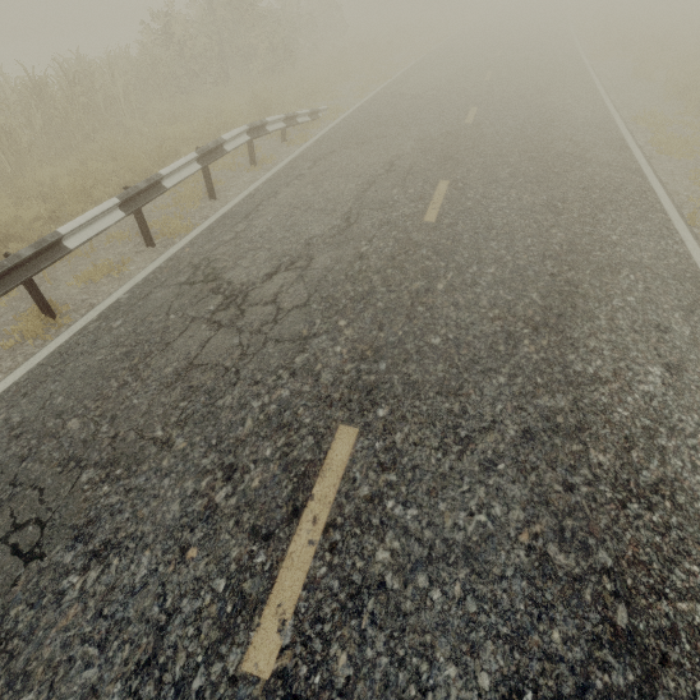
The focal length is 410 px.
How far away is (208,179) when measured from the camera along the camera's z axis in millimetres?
7779

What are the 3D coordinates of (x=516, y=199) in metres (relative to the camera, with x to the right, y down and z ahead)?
(2.77, -2.49, 6.87)

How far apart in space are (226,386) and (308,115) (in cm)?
1063

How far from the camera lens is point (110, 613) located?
247 cm

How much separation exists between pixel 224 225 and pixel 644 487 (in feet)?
21.2

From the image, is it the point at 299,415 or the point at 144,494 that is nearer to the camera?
the point at 144,494

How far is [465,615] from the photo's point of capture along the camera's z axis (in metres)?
2.41

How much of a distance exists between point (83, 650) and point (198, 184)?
27.9 feet

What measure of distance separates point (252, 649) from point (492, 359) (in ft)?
10.1

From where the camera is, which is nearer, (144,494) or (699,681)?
(699,681)

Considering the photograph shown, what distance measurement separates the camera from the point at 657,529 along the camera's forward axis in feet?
9.16

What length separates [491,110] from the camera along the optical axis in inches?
447

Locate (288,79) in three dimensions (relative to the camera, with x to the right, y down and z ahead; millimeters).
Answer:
(-2322, -10070, 15415)

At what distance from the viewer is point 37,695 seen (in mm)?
2186

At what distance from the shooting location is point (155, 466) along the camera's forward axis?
10.7 feet

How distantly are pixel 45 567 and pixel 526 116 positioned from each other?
1287 cm

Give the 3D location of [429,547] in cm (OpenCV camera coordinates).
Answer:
(53, 132, 271)

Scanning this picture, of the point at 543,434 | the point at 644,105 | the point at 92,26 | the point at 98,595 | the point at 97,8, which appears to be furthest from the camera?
the point at 97,8

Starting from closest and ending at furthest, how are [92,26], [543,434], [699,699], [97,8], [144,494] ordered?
[699,699], [144,494], [543,434], [92,26], [97,8]

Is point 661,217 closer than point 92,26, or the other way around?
point 661,217

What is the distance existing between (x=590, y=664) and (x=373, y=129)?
11149mm

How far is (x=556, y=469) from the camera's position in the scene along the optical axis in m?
3.13

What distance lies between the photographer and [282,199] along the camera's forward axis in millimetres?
7402
